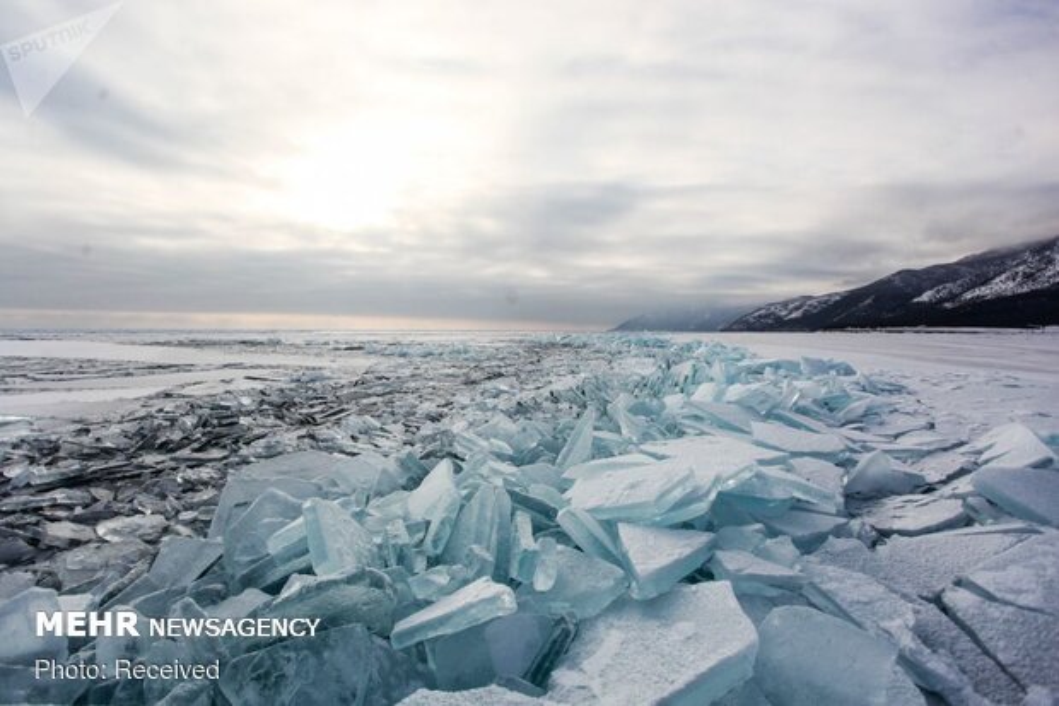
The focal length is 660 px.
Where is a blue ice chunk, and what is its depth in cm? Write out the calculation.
Pixel: (714, 457)
Opposite edges: (641, 448), (783, 460)
Size in pixels = √((783 - 641)² + (460 - 448)²) = 143 px
Real size ≈ 72.1 cm
Distance from the camera = focal length × real size / size in pixels = 660 × 72.1 / 143 = 332.8 cm
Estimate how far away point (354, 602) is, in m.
2.11
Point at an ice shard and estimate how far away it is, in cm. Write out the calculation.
Pixel: (632, 491)
Opposite edges: (571, 501), (694, 481)
Size in pixels = √((694 - 571)² + (501 - 481)²) = 125 px
Real size ≈ 52.1 cm
Distance from the camera = focal length × real size / size in pixels = 660 × 52.1 / 125 = 275.1 cm
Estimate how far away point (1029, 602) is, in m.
2.12
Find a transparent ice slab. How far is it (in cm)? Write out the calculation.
Pixel: (455, 612)
Opposite edges: (390, 638), (511, 590)
Size in pixels = √((511 - 390)² + (638 - 590)²) = 130 px
Real size ≈ 40.7 cm
Distance from the camera = focal length × real size / size in pixels = 660 × 40.7 / 130 = 206.6 cm
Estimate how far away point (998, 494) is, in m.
2.86
